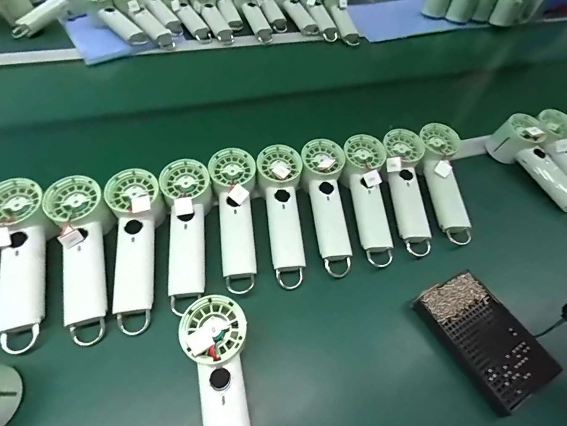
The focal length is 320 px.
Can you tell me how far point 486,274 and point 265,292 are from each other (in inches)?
17.34

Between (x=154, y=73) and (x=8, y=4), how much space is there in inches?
12.26

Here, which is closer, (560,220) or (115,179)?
(115,179)

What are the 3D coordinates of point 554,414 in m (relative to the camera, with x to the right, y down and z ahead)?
(0.282, 0.209, 0.335)

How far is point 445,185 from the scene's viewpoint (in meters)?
0.492

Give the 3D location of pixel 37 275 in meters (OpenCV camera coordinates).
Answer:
(-0.283, 0.072, 0.371)

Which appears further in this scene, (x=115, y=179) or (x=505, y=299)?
(x=505, y=299)

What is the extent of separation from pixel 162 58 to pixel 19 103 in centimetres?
35.3

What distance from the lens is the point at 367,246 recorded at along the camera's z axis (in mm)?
437

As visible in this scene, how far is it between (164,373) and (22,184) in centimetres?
28.7

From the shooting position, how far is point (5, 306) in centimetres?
34.4

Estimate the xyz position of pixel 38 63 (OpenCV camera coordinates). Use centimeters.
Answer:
(-52.4, -31.9, 69.0)

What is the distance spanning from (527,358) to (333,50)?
74.8 centimetres

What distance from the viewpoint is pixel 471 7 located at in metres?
0.887

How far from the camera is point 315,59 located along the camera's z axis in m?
0.837

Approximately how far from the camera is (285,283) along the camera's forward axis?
40.8 cm

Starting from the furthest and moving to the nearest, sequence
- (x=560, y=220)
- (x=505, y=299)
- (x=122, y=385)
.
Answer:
1. (x=505, y=299)
2. (x=560, y=220)
3. (x=122, y=385)

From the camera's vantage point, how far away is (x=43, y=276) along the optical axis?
37.6 centimetres

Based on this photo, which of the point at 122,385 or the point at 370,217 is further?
the point at 370,217

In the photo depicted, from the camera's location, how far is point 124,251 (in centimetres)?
38.3

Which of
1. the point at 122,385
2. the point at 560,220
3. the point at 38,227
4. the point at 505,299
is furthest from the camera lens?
the point at 505,299

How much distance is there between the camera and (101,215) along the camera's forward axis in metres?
0.405

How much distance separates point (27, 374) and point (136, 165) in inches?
27.18
